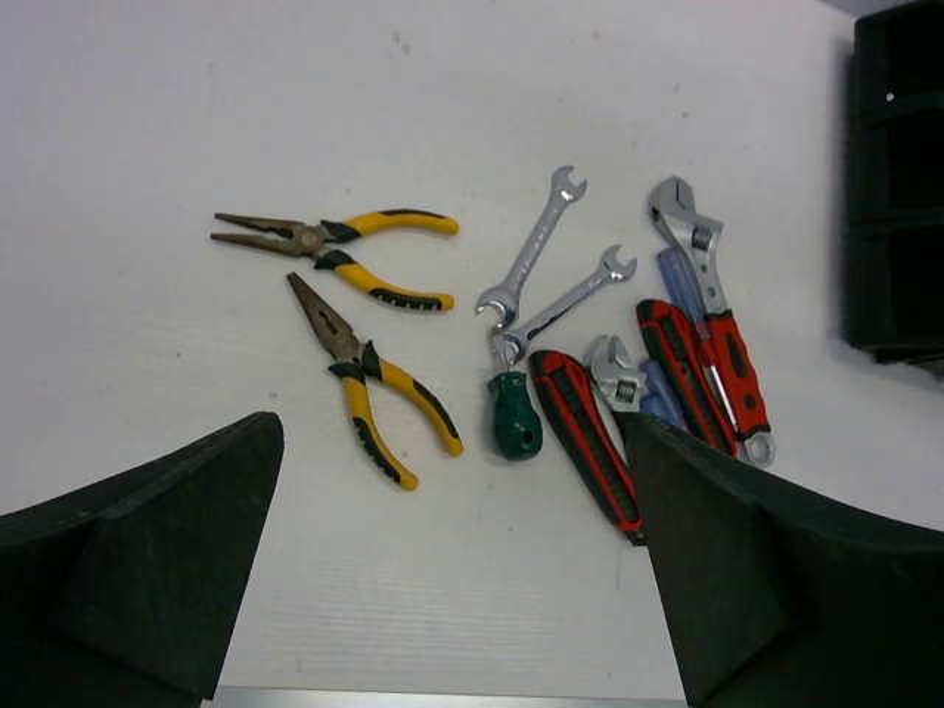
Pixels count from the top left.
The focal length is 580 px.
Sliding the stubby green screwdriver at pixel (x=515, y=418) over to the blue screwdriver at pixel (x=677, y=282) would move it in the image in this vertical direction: up.
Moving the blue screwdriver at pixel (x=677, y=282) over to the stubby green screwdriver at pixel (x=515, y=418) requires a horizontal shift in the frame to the left.
